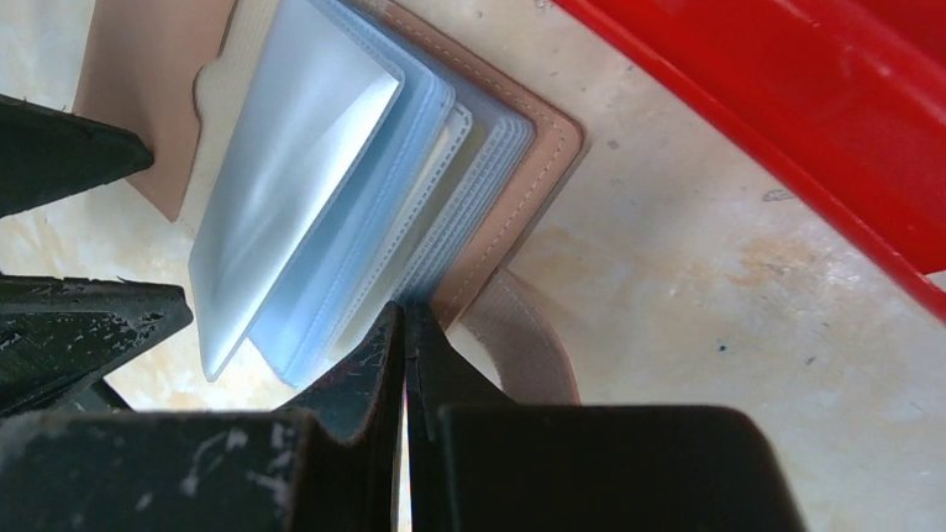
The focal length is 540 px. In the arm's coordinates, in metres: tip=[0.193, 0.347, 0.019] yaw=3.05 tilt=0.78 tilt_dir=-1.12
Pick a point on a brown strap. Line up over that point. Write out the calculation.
Brown strap: pixel (508, 325)
Where the gripper would land: (420, 305)
Gap right in the picture ~ 0.027 m
Gap up in the picture ~ -0.001 m
Picture right, in the arm's axes = (cos(yaw), sin(yaw)) = (cos(3.05), sin(3.05)) = (-0.996, 0.091)
Picture up, in the arm's axes = (-sin(yaw), cos(yaw)) = (-0.091, -0.996)
Move = gap right * picture right + gap up * picture up = 0.027 * (-0.996, 0.091) + (-0.001) * (-0.091, -0.996) = (-0.027, 0.003) m
New position = tip + move = (0.193, 0.347) + (-0.027, 0.003) = (0.166, 0.350) m
Distance to move = sqrt((-0.027)**2 + 0.003**2) = 0.027 m
Lined up already (within 0.02 m)? 0.027 >= 0.02, so no
